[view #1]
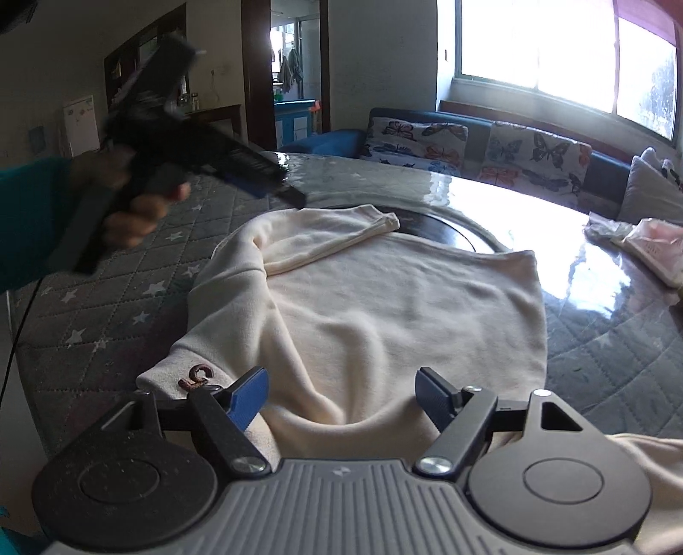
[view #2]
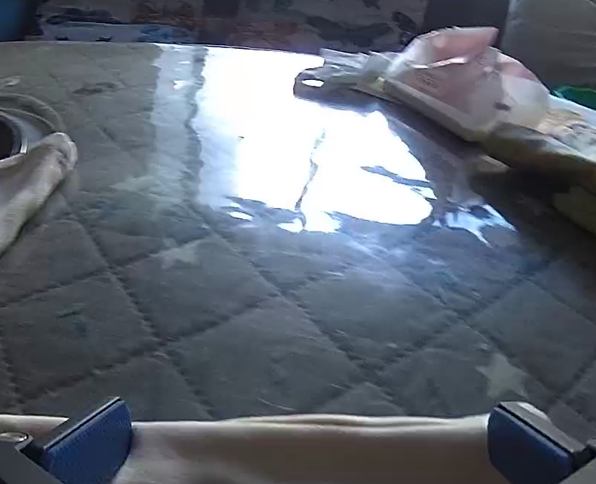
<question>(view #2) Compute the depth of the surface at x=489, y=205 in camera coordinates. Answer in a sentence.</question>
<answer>The distance between the lens and the surface at x=489, y=205 is 31.6 centimeters.</answer>
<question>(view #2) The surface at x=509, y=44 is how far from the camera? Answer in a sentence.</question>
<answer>The camera sees the surface at x=509, y=44 at a depth of 168.3 centimeters.</answer>
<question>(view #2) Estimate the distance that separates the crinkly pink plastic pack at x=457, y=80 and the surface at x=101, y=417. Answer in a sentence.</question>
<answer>The straight-line distance between the crinkly pink plastic pack at x=457, y=80 and the surface at x=101, y=417 is 36.2 centimeters.</answer>
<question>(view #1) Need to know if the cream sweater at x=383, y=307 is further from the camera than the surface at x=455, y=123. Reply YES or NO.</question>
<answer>NO</answer>
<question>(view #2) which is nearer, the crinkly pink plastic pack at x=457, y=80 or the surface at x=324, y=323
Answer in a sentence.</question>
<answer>Between the crinkly pink plastic pack at x=457, y=80 and the surface at x=324, y=323, the one closer to the camera is the surface at x=324, y=323.</answer>
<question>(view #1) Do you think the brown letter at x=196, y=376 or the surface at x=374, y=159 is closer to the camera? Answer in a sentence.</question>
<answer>The brown letter at x=196, y=376 and the surface at x=374, y=159 differ in depth, and the closer of them is the brown letter at x=196, y=376.</answer>
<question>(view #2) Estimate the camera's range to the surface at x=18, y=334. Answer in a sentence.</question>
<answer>The distance from the camera to the surface at x=18, y=334 is 18.8 centimeters.</answer>
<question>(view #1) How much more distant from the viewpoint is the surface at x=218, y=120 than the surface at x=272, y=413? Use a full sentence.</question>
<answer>The distance from the camera to the surface at x=218, y=120 minus the distance to the surface at x=272, y=413 comes out to 227.5 centimeters.</answer>
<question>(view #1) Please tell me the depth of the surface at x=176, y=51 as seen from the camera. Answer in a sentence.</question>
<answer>The range from the camera to the surface at x=176, y=51 is 14.2 centimeters.</answer>
